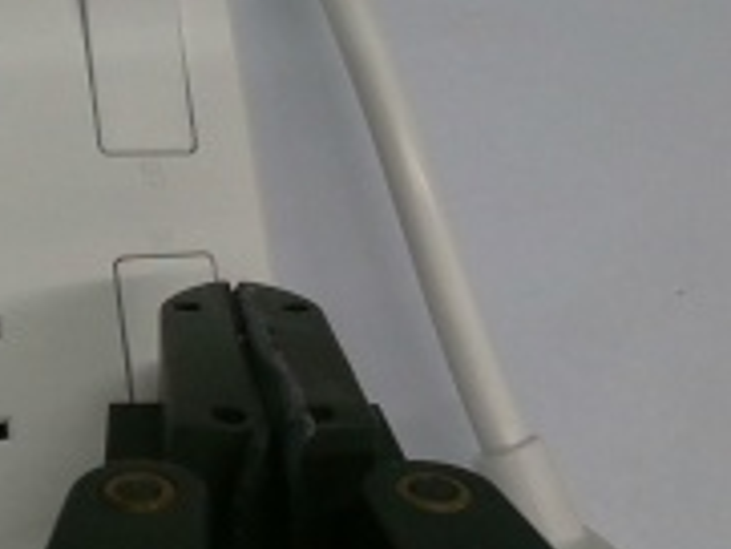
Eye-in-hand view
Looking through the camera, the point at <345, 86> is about 0.166 m away.
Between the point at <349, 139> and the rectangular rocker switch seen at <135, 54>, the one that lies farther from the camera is the point at <349, 139>.
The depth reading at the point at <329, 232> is 0.157 m.
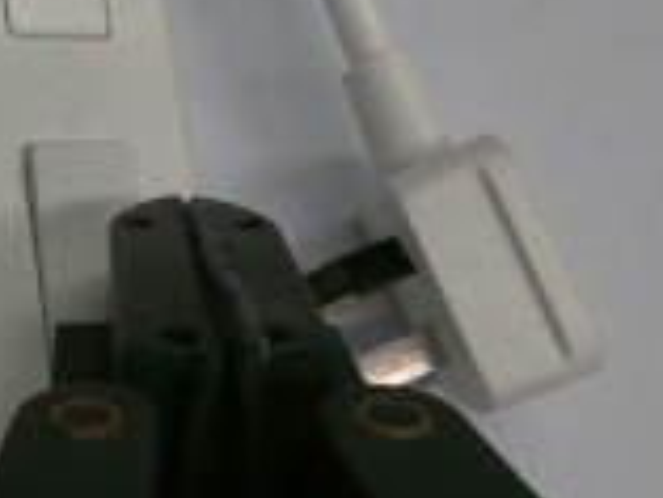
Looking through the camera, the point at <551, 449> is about 0.169 m away.
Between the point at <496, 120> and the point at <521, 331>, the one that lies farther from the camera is the point at <496, 120>.
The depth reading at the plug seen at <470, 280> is 0.127 m.
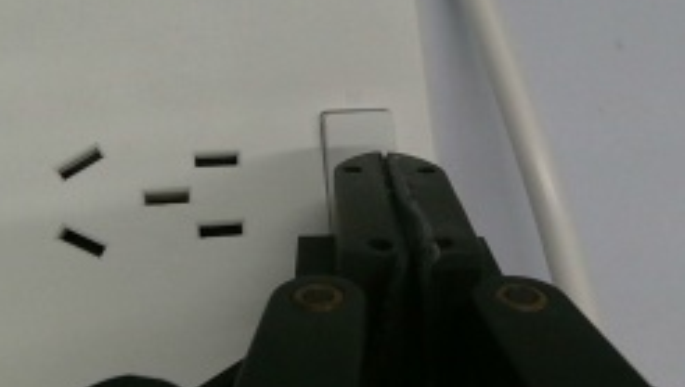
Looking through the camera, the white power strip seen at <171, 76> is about 0.111 m away.
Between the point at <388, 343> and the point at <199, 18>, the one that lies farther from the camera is the point at <199, 18>.
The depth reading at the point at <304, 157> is 0.113 m.
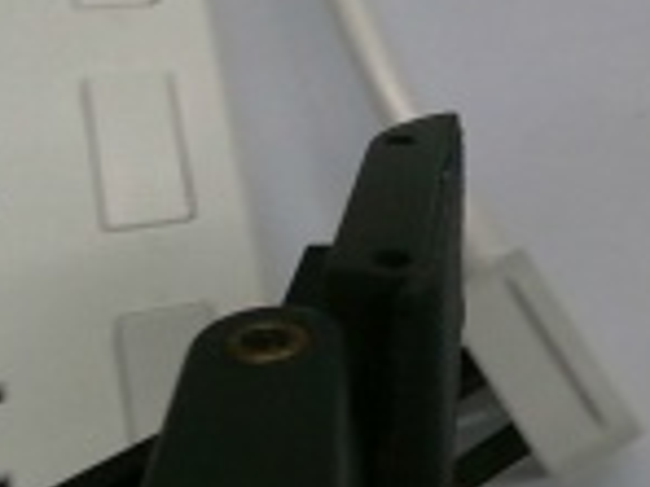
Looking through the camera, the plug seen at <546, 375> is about 0.146 m away.
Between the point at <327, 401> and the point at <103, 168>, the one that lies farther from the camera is the point at <103, 168>.
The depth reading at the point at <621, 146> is 0.206 m.
